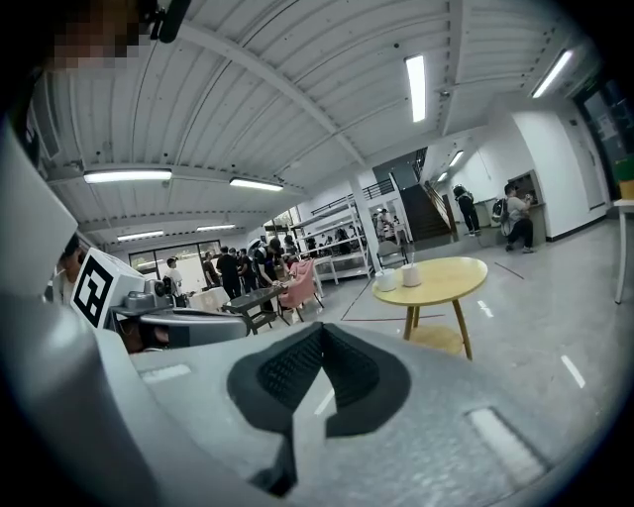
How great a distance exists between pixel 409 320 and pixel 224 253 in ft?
14.622

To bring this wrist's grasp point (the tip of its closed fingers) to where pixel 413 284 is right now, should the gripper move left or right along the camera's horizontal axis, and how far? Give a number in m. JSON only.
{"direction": "right", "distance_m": 0.440}

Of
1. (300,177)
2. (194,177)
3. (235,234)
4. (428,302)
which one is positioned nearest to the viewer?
(428,302)

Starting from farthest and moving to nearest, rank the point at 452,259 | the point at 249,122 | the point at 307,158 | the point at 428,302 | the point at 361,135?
1. the point at 307,158
2. the point at 361,135
3. the point at 249,122
4. the point at 452,259
5. the point at 428,302

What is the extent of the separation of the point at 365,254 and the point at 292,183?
2751 millimetres

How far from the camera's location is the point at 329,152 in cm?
294.3

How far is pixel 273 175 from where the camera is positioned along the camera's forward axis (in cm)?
322.5

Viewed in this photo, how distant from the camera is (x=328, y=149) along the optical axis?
110.06 inches

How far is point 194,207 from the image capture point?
10.652 ft

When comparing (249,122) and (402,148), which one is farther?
(402,148)

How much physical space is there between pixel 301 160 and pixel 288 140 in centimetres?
78.9

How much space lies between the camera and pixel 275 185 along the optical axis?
119.76 inches

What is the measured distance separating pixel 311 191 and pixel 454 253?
4198 mm

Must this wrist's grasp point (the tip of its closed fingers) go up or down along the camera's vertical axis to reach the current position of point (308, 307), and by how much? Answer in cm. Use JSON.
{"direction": "down", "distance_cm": 105.7}

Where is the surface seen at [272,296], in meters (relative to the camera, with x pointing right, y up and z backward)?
(-0.609, -0.601, -1.837)

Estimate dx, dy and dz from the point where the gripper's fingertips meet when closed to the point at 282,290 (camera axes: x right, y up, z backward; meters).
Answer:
(-0.499, -0.499, -1.856)

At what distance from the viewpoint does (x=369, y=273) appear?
133.56 inches

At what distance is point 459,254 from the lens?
272.7 cm

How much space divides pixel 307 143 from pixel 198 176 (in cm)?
203.7

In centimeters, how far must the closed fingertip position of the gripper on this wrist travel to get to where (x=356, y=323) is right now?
190.4

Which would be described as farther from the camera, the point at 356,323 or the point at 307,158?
the point at 307,158

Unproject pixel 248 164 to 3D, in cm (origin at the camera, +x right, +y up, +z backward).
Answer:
(-141.1, 167.5, -254.2)

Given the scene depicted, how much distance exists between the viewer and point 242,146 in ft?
6.560

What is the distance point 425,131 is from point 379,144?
1165 mm

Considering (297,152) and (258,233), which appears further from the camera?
(258,233)

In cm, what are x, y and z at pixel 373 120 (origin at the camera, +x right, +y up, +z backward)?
(97.2, 234.7, -211.4)

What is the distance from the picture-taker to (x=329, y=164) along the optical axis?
136.33 inches
